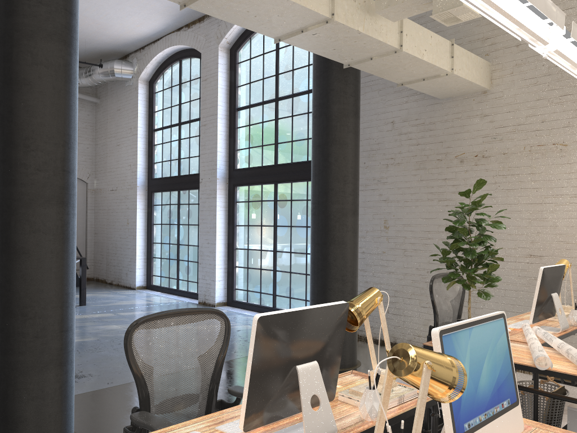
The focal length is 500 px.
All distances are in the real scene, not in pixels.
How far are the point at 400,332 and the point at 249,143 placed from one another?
4371mm

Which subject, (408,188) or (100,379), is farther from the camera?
(408,188)

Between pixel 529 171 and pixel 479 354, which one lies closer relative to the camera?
pixel 479 354

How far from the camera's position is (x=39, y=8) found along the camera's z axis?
3131 mm

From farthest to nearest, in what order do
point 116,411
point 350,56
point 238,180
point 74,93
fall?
1. point 238,180
2. point 350,56
3. point 116,411
4. point 74,93

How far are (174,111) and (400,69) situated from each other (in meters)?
6.97

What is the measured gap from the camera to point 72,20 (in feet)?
10.9

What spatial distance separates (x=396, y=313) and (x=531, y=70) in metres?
3.14

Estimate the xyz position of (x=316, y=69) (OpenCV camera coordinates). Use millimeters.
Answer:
(306, -1659, 5366)

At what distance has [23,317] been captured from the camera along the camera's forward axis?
122 inches

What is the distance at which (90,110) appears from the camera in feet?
42.0

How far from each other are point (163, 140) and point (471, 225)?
8986 millimetres

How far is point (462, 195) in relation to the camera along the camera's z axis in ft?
10.6

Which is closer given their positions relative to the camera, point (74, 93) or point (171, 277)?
point (74, 93)

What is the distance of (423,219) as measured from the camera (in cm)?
603

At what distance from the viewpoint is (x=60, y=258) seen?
10.6 ft

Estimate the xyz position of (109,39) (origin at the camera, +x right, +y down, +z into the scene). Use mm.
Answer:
(-3831, -3948, 10665)

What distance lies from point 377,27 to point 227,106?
5555 mm

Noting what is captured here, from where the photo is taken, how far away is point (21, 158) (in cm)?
310

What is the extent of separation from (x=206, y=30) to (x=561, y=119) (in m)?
6.63

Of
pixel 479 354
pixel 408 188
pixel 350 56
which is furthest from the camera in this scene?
pixel 408 188

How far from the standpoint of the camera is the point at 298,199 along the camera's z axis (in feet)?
26.2

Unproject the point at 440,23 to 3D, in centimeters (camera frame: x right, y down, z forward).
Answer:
(179, -236, 588)
